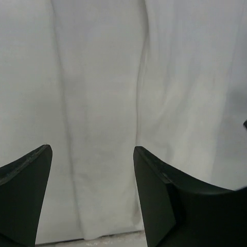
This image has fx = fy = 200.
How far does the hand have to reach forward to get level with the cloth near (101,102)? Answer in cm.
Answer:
8.9cm
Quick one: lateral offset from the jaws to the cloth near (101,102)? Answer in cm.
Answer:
0.8cm to the right
